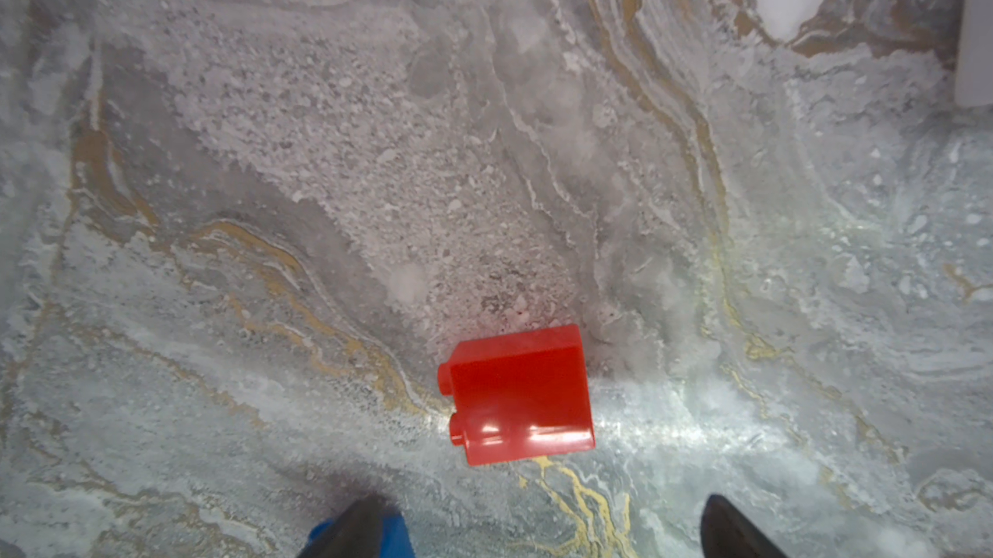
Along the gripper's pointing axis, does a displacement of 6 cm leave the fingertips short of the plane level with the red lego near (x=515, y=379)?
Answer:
No.
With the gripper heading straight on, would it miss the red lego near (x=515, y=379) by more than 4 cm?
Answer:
No.
